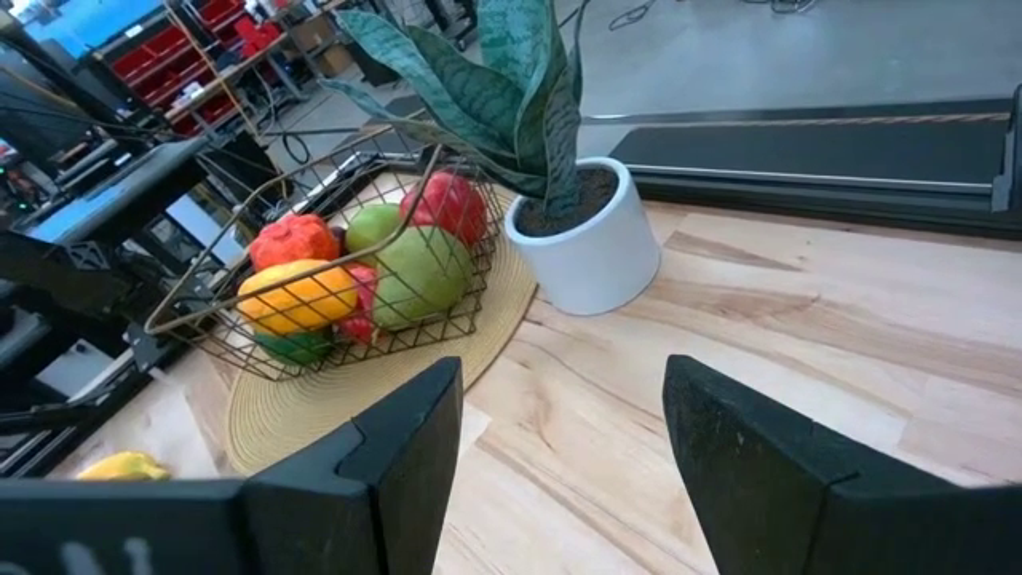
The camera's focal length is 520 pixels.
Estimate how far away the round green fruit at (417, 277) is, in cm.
43.4
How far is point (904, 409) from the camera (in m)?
0.249
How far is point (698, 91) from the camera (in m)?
2.511
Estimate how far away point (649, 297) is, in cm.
37.7
